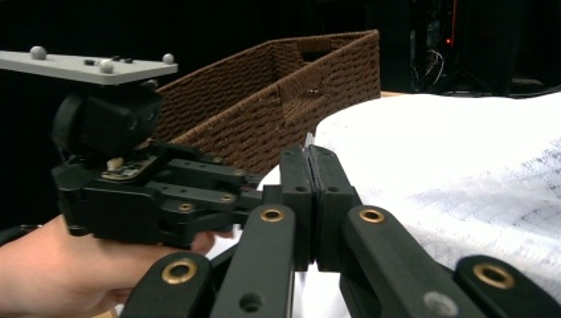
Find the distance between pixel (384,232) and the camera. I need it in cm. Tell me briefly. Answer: About 6.5 cm from the camera.
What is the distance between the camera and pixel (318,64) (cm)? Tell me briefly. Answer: About 38.0 cm.
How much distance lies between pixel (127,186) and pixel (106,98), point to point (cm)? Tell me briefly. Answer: Around 4.3 cm, point to point.
